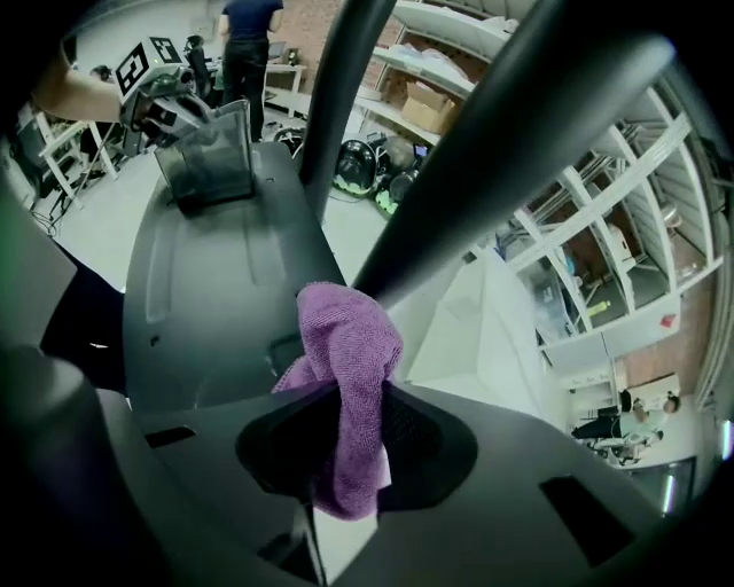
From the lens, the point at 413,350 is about 865 mm away.
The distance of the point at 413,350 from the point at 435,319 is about 243 mm.
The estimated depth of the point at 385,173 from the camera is 1179 mm.
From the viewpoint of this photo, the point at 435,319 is 974 mm away.
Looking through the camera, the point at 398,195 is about 1043 mm away.
